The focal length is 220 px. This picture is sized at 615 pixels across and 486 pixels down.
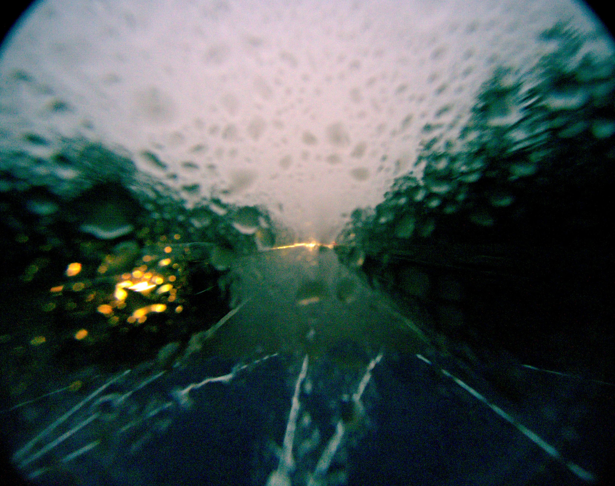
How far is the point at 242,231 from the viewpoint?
1685 inches

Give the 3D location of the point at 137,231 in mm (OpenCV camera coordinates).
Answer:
(-34500, -2813, 43475)

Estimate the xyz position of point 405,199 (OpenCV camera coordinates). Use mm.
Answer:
(28510, -13469, 63803)

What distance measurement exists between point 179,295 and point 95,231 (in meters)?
57.4

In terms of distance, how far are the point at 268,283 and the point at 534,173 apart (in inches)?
1403

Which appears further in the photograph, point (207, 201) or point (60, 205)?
point (207, 201)

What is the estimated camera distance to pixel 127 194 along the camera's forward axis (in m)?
40.2

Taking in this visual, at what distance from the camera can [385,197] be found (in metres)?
78.8

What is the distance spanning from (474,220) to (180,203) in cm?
7750

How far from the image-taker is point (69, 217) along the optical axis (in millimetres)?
26342

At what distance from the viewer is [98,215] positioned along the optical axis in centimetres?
3384

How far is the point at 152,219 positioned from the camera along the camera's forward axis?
1468 inches

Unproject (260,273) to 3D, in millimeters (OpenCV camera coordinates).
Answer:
(-2794, 1590, 12476)

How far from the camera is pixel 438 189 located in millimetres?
54771

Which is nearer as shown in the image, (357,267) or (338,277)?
(338,277)

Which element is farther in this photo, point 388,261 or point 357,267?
point 357,267

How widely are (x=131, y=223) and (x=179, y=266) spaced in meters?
37.1

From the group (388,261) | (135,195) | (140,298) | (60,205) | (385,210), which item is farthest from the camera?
(385,210)

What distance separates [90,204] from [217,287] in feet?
147

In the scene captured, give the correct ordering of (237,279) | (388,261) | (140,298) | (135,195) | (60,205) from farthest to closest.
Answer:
(135,195) > (60,205) > (388,261) > (237,279) > (140,298)

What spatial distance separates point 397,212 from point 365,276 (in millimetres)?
60610

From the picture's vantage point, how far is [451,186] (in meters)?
68.8

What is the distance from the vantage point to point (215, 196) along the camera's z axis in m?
45.4
